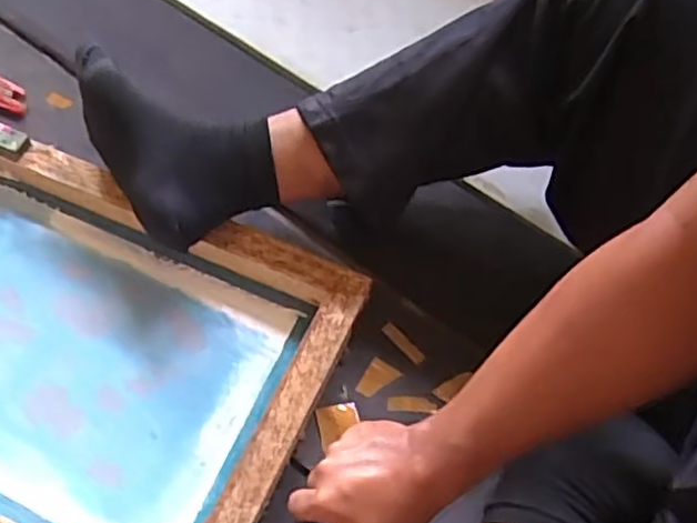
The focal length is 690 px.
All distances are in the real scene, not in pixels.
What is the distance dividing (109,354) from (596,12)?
0.518m

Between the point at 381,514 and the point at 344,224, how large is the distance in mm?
325

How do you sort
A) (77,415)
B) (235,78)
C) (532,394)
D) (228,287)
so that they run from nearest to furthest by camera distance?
(532,394), (77,415), (228,287), (235,78)

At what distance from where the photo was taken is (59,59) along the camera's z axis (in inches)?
32.28

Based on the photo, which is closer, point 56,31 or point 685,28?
point 685,28

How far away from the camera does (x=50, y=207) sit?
0.710 meters

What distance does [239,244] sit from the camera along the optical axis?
2.171 ft

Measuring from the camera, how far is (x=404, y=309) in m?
0.709

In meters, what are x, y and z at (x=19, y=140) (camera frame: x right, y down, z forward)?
(-0.345, -0.127, 0.699)

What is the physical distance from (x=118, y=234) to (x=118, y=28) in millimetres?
279

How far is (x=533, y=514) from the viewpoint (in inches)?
21.68

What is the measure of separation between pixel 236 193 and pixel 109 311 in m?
0.171

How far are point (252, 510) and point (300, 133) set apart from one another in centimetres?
33.6

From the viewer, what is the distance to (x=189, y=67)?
0.817m

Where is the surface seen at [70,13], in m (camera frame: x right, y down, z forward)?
(-0.340, -0.302, 0.827)

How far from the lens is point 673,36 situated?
60.4cm

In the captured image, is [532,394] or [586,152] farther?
[586,152]

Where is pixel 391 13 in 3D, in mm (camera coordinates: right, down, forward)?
(50, -310, 900)

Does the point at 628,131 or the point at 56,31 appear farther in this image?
the point at 56,31

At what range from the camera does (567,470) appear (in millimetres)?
554

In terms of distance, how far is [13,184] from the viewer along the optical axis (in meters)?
0.720

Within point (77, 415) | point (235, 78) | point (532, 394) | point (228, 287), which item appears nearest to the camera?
point (532, 394)

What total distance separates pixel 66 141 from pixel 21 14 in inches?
7.17
